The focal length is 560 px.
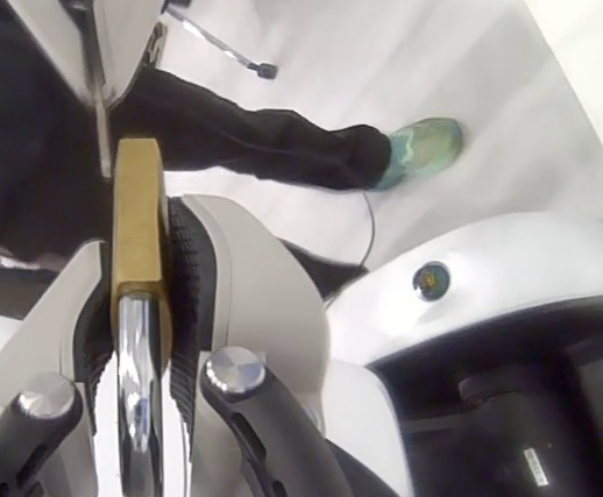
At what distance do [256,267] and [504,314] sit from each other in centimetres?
60.7

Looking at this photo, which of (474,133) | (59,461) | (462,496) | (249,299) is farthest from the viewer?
(474,133)

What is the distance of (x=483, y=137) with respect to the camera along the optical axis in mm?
1162

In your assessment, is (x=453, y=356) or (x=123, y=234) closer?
(x=123, y=234)

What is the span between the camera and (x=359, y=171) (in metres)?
1.25

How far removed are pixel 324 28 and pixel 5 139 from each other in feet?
3.80

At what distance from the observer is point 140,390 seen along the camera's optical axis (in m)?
0.09

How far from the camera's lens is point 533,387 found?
0.73 m

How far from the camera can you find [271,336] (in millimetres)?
92

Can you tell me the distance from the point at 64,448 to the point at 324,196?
1483 mm

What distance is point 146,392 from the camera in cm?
8.7

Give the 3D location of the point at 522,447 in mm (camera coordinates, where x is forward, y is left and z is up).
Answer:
(725, -255, -235)

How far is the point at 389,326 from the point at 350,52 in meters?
1.00

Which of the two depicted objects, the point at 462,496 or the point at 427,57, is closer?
the point at 462,496

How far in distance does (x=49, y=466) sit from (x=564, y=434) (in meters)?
0.73

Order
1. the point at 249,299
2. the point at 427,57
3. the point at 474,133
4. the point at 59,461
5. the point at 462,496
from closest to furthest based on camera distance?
the point at 59,461 → the point at 249,299 → the point at 462,496 → the point at 474,133 → the point at 427,57

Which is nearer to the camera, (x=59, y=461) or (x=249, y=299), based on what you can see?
(x=59, y=461)

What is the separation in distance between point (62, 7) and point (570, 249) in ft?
2.00

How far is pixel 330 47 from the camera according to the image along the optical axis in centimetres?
164.8

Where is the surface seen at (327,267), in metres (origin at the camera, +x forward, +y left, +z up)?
(1.019, -0.044, -0.034)

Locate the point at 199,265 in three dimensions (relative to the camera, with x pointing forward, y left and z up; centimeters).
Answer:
(10.2, 1.8, -0.3)

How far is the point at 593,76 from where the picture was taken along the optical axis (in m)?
0.33

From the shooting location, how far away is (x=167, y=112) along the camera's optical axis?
38.18 inches
